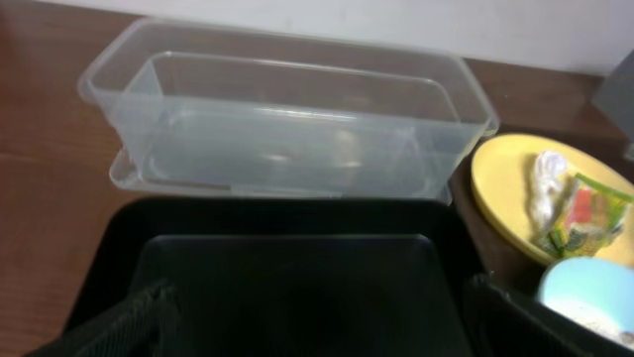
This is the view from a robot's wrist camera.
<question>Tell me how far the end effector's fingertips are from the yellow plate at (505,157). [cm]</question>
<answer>Around 36.5 centimetres</answer>
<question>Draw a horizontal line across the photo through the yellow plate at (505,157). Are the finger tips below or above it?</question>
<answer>Below</answer>
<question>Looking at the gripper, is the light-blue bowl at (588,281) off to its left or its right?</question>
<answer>Right</answer>
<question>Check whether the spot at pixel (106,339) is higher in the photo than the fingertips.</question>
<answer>No</answer>
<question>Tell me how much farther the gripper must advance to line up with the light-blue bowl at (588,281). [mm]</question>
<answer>Around 120 millimetres</answer>
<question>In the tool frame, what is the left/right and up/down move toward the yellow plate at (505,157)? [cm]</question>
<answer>Right: 22.1 centimetres, down: 7.1 centimetres</answer>
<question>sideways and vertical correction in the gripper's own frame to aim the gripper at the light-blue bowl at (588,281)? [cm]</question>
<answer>Right: 21.3 centimetres, down: 11.1 centimetres</answer>
